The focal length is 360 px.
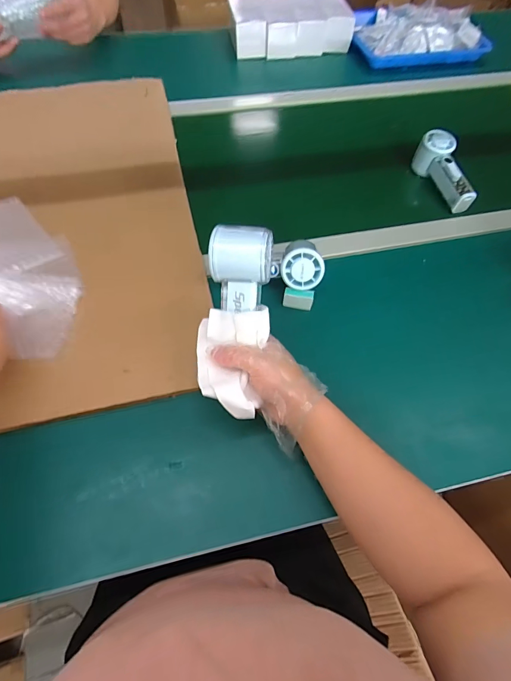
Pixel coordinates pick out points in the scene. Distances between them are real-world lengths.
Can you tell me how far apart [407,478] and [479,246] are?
1.580 ft

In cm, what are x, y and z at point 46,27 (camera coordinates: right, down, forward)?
(-43.4, -65.0, 74.7)

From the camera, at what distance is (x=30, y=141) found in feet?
2.230

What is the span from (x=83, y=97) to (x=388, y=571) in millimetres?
957

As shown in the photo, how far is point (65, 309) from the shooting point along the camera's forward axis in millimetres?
477

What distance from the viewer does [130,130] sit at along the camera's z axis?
2.305 feet

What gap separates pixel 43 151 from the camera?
673 mm

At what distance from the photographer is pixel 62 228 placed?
58.4 cm

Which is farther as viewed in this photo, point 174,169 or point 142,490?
point 174,169

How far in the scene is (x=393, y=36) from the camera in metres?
0.842

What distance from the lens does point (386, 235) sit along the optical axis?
2.587ft

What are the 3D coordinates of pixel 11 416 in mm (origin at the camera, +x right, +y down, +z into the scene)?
(-280, 88, 413)

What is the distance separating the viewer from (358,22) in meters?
0.989

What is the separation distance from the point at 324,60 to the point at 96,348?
2.948 ft

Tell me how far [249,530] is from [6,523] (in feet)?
0.820

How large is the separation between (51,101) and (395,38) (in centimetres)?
78.2

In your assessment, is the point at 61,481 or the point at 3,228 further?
the point at 3,228

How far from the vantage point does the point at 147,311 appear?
1.587 ft

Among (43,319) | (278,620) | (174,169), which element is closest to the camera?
(278,620)

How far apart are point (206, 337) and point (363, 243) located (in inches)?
23.01

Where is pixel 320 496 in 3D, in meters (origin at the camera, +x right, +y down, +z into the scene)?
(0.069, 0.165, 0.382)

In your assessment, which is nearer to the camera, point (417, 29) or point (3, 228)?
point (3, 228)

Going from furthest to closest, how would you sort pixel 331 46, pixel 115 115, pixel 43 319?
pixel 331 46, pixel 115 115, pixel 43 319
